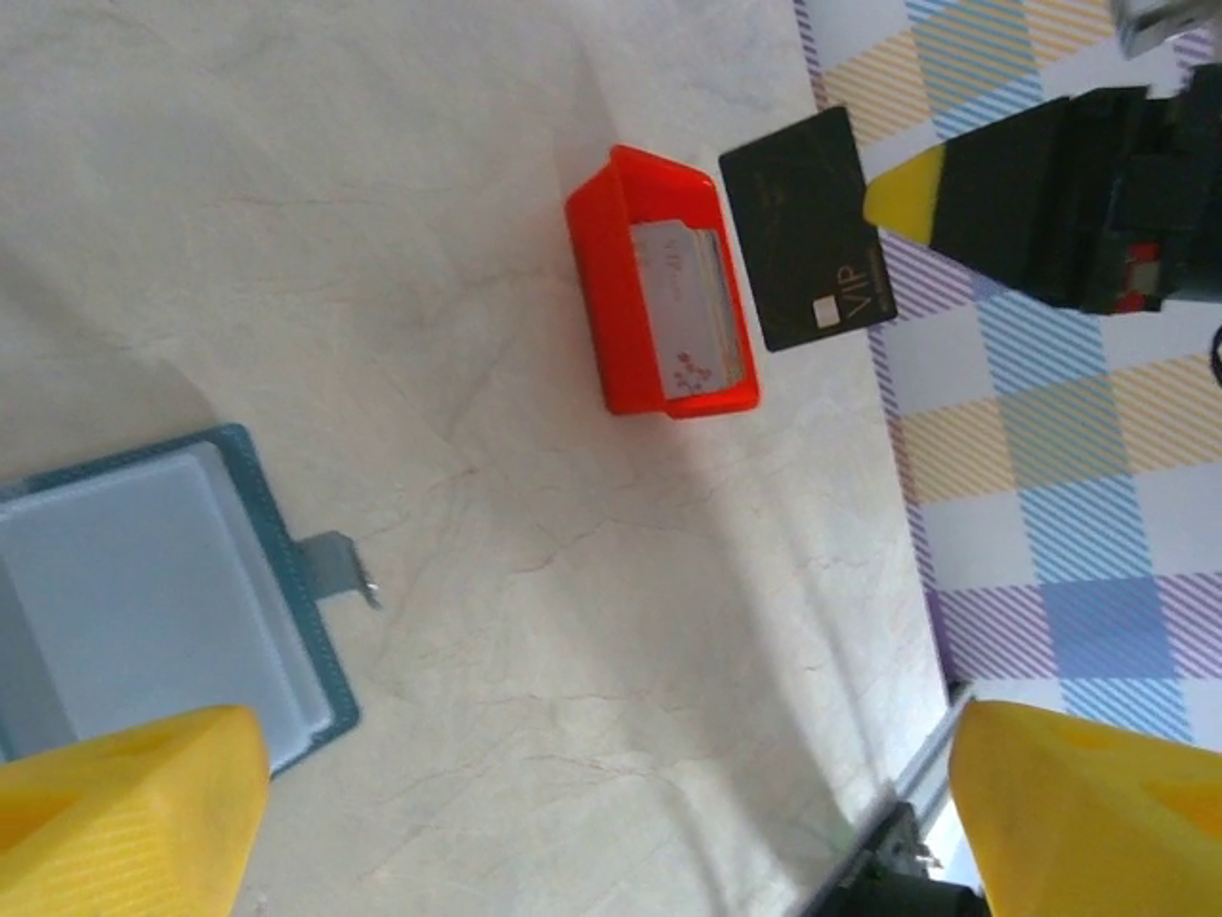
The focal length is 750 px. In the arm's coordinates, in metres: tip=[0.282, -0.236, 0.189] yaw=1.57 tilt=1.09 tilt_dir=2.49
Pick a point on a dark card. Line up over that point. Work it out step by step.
Dark card: pixel (804, 228)
Spot straight below the gripper: (120, 732)
Gap right in the picture ~ 0.171 m
Gap up in the picture ~ 0.188 m
Picture right, in the arm's axes = (cos(yaw), sin(yaw)) = (cos(1.57), sin(1.57)) = (0.001, 1.000)
Picture up, in the arm's axes = (-sin(yaw), cos(yaw)) = (-1.000, 0.001)
Move = gap right * picture right + gap up * picture up = 0.171 * (0.001, 1.000) + 0.188 * (-1.000, 0.001) = (-0.188, 0.171) m
Goal = tip + move = (0.282, -0.236) + (-0.188, 0.171) = (0.094, -0.065) m
Distance to move = sqrt((-0.188)**2 + 0.171**2) = 0.254 m
Lined up to begin with (within 0.02 m)? 0.254 >= 0.02, so no
